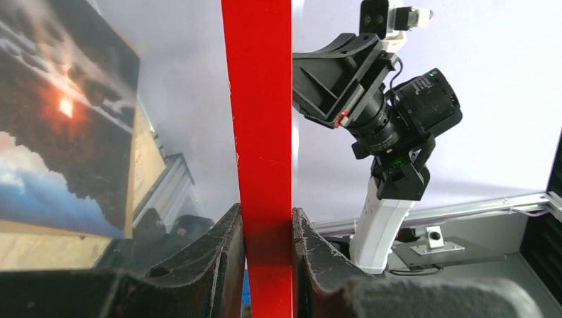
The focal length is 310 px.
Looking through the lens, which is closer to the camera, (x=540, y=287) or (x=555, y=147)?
(x=555, y=147)

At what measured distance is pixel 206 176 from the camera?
0.825m

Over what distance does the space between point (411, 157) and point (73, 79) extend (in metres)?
0.518

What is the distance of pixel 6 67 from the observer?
1.257ft

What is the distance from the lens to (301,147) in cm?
76.0

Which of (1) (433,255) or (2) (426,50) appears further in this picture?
(1) (433,255)

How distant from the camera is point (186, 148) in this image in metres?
0.786

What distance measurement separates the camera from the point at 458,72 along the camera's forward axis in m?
0.667

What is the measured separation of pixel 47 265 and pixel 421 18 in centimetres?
53.9

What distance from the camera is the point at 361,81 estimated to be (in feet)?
1.016

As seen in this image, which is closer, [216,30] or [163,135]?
[216,30]

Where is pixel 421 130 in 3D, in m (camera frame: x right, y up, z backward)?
(0.168, 0.034, -0.360)

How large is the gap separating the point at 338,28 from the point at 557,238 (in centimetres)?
327.5

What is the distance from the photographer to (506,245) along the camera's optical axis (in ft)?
10.394

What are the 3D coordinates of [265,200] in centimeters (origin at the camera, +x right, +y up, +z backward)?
(-0.6, -1.6, -12.0)

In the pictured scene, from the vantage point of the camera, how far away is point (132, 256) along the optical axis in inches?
21.63

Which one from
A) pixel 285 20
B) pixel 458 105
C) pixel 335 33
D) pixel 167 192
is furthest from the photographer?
pixel 167 192

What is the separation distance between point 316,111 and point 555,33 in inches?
26.26

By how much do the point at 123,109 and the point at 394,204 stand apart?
51.7 cm

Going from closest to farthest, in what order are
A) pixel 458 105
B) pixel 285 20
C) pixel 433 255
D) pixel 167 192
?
pixel 285 20 → pixel 458 105 → pixel 167 192 → pixel 433 255

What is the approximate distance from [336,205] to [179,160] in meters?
0.434

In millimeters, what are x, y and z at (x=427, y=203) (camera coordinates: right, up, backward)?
(403, -122, -828)

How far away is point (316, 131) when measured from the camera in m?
0.739
